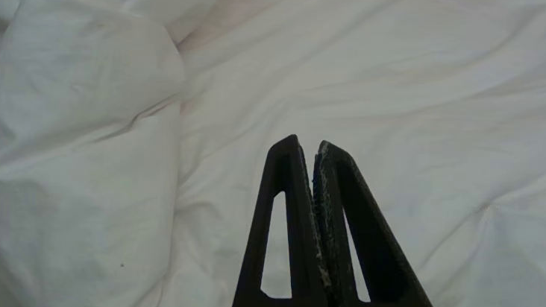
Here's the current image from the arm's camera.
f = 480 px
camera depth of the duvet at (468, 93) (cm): 45.5
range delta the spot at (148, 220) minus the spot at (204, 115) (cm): -10.4
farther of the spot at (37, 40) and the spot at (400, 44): spot at (400, 44)
